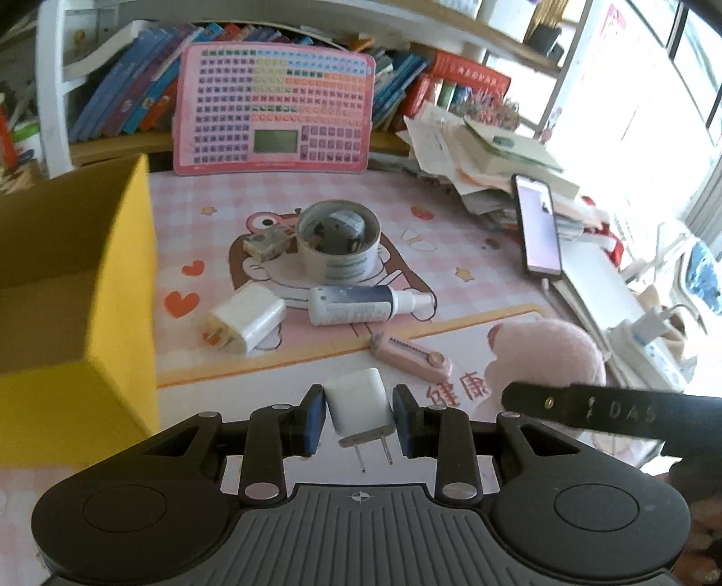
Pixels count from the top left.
Between the white charger and the propped phone, which has the larger pixel column number, counting from the image's left edge: the propped phone or the white charger?
The propped phone

Would moving the spray bottle near (x=361, y=304) leftward in the camera view bring it horizontally closer to the propped phone?
No

Gust hitting the white charger on its centre-facing side: would it move right or left in the photo?
Left

